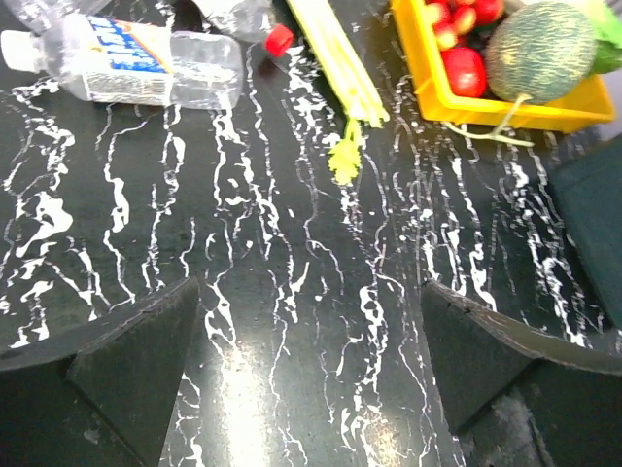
To avoid the white cap at pixel [20, 53], the gripper should sidestep right.
In the image, the sideways direction away from the white-capped bottle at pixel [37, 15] for the gripper is right.
